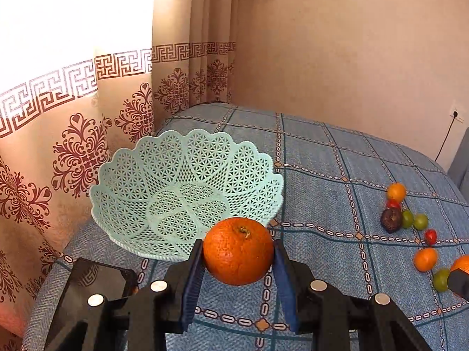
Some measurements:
Would the orange at (238, 249) make it through a 2 centimetres-wide passage?
Answer:
No
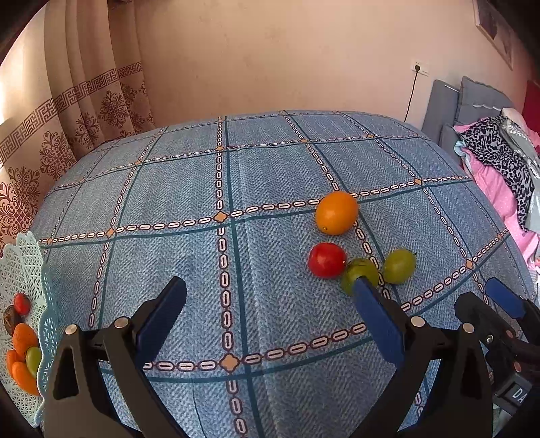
Would the small red tomato at (327, 260) make it through a 7 centimetres-wide passage?
Answer:
Yes
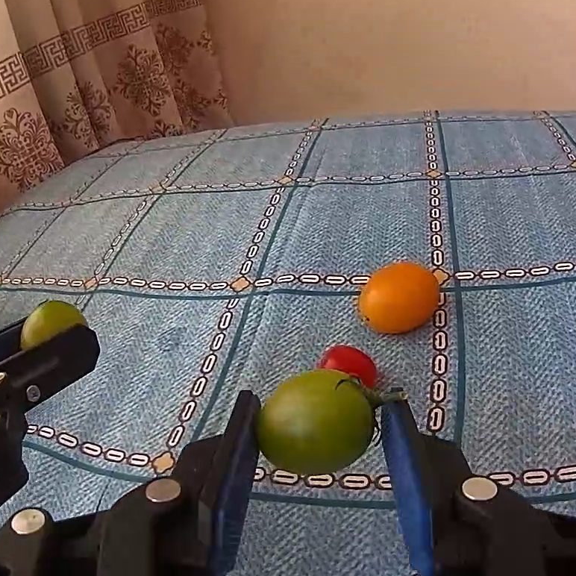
Would the orange fruit at (398, 300) make it through a 7 centimetres-wide passage?
Answer:
Yes
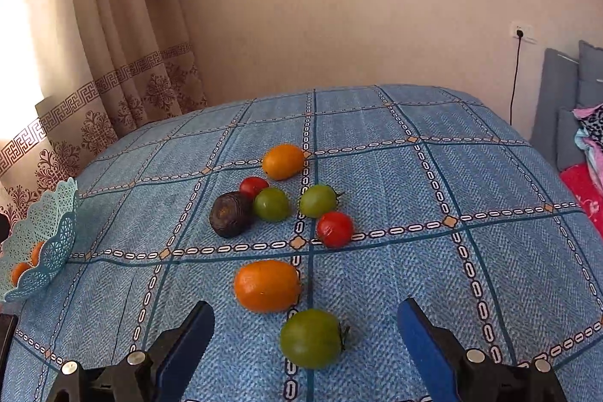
Would the green tomato at (271, 204) make it through a 7.5 centimetres-wide passage?
Answer:
Yes
